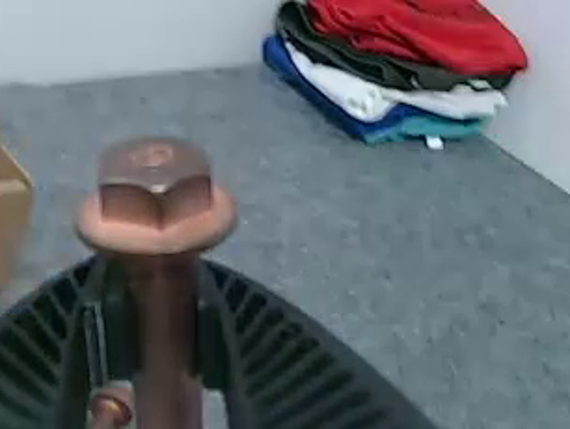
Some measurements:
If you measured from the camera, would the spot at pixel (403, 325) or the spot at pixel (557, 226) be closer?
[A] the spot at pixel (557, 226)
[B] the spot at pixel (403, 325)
[B]
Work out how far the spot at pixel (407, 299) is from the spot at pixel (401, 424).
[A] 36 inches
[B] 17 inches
[B]
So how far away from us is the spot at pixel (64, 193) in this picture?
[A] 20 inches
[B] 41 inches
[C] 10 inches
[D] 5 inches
[A]
